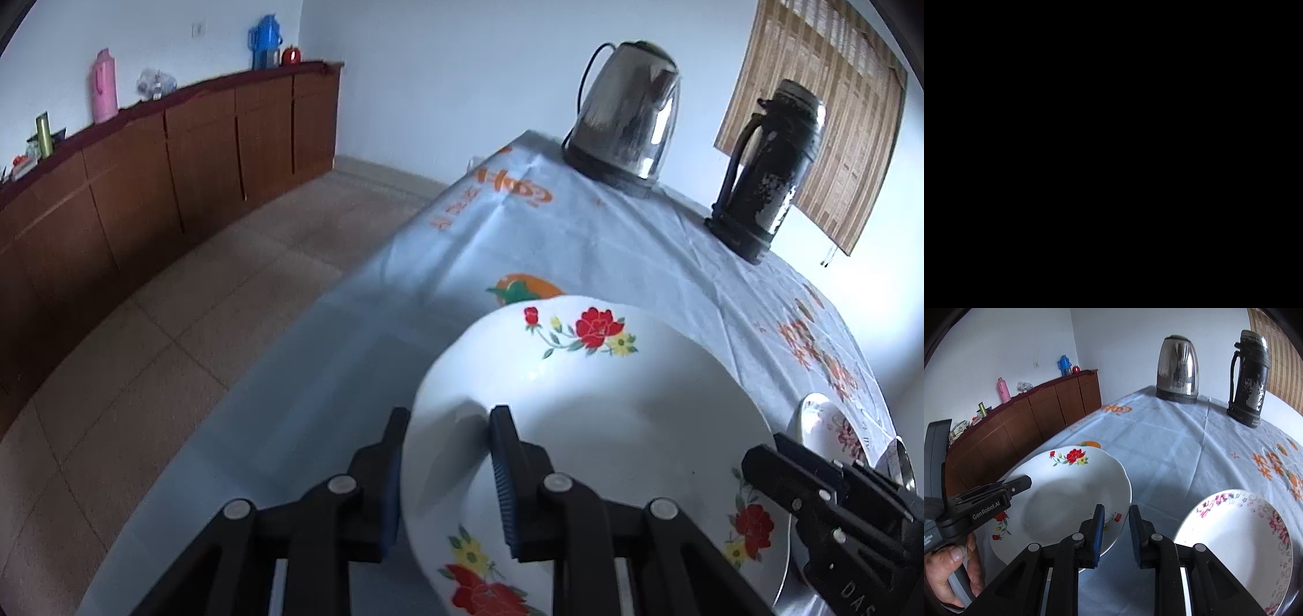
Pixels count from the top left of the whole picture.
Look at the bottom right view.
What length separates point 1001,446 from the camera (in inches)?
49.93

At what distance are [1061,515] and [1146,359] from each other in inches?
76.75

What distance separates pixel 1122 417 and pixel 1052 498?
0.26m

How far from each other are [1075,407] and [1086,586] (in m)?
2.18

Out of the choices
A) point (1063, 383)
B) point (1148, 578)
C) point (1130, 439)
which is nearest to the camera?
point (1148, 578)

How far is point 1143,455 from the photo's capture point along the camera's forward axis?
0.23m

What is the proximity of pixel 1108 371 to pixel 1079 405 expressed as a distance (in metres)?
0.69

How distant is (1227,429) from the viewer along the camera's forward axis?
28.1cm

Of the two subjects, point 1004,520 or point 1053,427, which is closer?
point 1004,520

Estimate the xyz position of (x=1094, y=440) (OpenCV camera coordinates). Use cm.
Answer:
(-4.0, -5.9, 27.5)

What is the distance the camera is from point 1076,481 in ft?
0.62

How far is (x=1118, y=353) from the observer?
1520mm

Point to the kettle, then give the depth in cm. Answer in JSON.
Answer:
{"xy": [1177, 376], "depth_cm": 36.8}

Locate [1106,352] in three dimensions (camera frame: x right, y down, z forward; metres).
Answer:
(-0.119, -1.724, 1.599)

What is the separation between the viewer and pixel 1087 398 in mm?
2034

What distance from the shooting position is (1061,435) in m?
0.30

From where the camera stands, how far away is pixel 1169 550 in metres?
0.06

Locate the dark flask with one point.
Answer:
[1248, 376]

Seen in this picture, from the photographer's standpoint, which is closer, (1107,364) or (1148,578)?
(1148,578)
